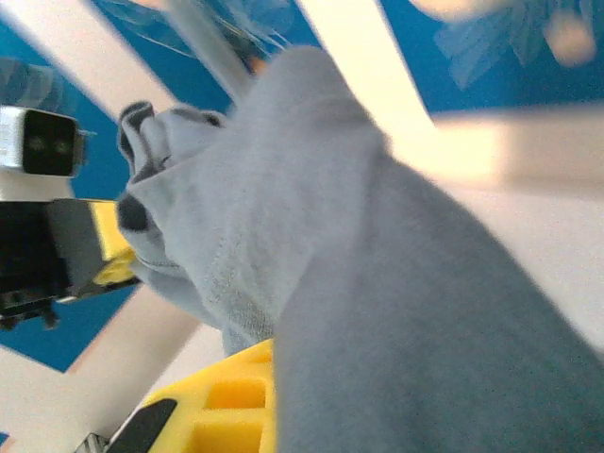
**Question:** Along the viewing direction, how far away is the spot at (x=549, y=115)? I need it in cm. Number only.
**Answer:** 42.4

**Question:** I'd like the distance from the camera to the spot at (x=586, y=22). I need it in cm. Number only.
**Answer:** 33.5

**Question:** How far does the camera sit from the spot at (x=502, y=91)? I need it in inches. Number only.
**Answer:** 17.2

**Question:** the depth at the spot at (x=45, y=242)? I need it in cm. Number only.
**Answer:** 22.6

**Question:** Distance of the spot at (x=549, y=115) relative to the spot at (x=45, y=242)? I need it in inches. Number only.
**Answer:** 19.9

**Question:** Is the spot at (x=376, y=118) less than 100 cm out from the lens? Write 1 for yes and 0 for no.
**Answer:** 1

